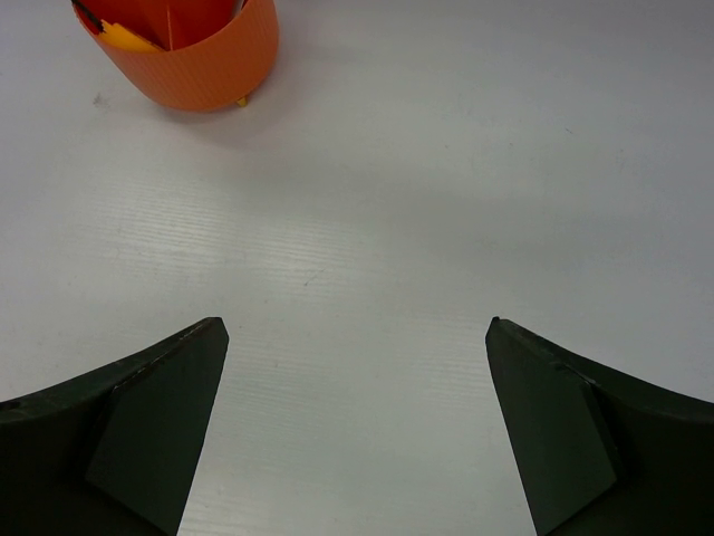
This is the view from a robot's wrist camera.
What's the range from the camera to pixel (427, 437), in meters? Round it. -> 0.33 m
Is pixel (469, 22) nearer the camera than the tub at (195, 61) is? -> nope
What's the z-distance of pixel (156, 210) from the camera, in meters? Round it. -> 0.38 m
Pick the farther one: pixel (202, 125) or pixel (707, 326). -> pixel (202, 125)
